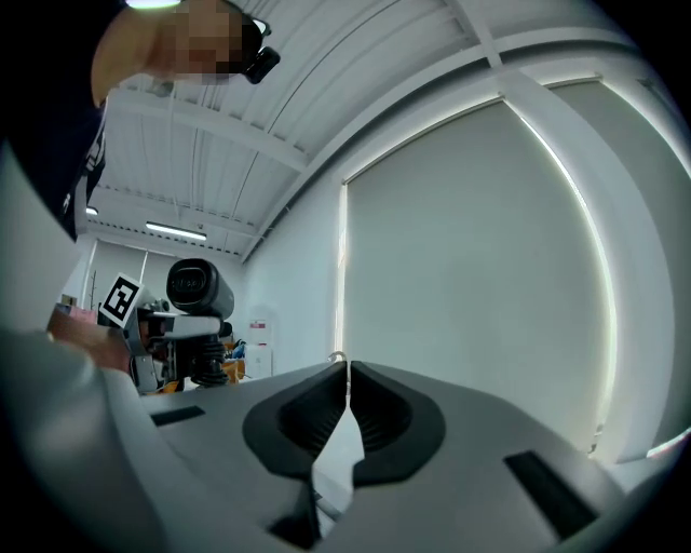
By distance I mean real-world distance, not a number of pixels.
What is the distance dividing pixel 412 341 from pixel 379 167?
4.793 ft

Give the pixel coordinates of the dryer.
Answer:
(197, 286)

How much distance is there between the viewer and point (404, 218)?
1.065 meters

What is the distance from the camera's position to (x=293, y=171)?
72.19 inches

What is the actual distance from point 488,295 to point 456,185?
688mm

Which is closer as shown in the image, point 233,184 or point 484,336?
point 484,336

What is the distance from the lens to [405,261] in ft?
3.303

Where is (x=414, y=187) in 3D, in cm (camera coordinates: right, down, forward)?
(48.7, -64.8, 104.5)

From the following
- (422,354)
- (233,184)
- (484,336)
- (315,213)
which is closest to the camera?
(484,336)

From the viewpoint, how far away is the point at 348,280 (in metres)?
1.336

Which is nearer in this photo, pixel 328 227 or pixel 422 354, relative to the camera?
pixel 422 354

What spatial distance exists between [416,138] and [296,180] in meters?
1.372

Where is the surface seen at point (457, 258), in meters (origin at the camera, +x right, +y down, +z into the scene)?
(0.597, -0.098, 0.781)

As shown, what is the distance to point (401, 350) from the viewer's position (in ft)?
2.973

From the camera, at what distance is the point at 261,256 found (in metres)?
3.004

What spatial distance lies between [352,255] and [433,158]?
99.0 cm

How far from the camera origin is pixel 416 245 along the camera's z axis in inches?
38.27

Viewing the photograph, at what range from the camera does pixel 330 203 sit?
1.482m
